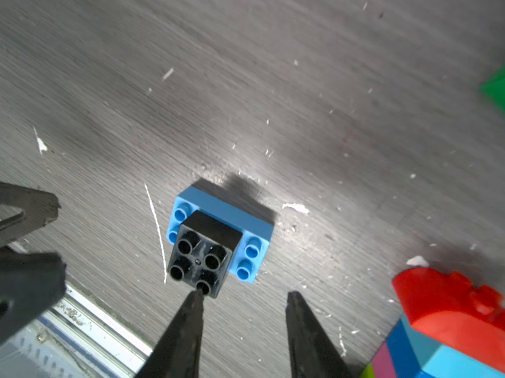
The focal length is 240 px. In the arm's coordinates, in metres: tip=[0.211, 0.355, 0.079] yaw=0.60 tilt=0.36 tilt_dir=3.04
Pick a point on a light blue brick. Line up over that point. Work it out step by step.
Light blue brick: pixel (443, 362)
Going straight down, the gripper lands at: (277, 230)
Offset right in the image: about 0.088 m
Offset up in the image: about -0.042 m
Image right, in the arm's axes = (cos(yaw), sin(yaw)) = (cos(0.60), sin(0.60)) = (0.825, 0.565)
Image up, in the arm's axes = (-sin(yaw), cos(yaw)) = (-0.565, 0.825)
Move = offset right * image right + offset up * image up = 0.088 * (0.825, 0.565) + (-0.042) * (-0.565, 0.825) = (0.096, 0.015) m
Goal = tip + move = (0.211, 0.355) + (0.096, 0.015) = (0.307, 0.370) m
Length of the move = sqrt(0.096^2 + 0.015^2) = 0.097 m
Lined up to begin with (within 0.02 m)? 0.097 >= 0.02, so no
